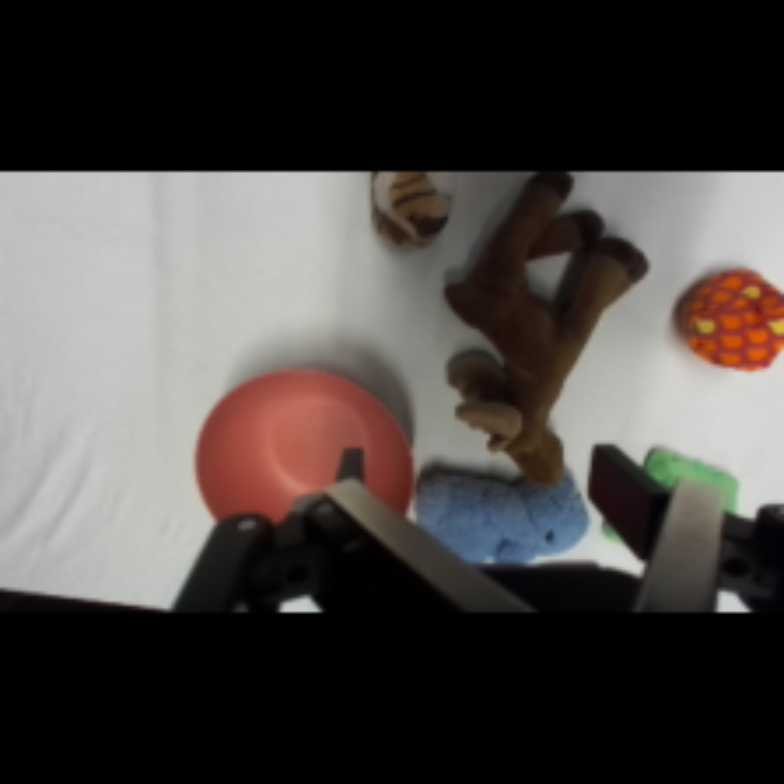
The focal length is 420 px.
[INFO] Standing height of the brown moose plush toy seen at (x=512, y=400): 6.9 cm
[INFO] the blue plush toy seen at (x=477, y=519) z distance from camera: 35.0 cm
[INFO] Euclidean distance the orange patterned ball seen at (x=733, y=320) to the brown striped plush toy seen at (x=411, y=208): 23.7 cm
